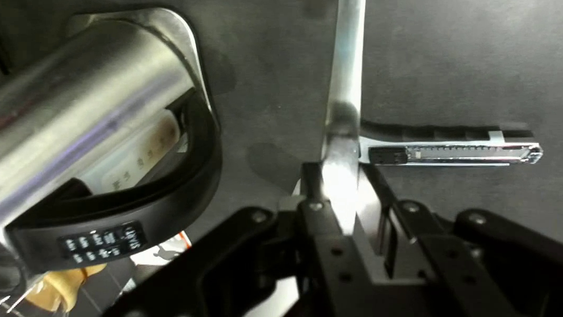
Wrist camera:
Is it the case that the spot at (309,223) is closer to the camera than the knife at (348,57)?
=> Yes
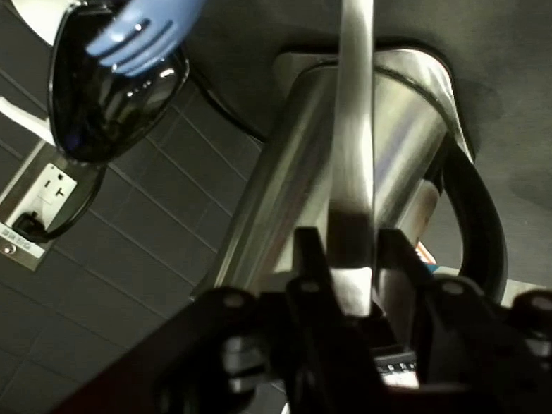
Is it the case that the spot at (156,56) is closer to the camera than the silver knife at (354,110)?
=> No
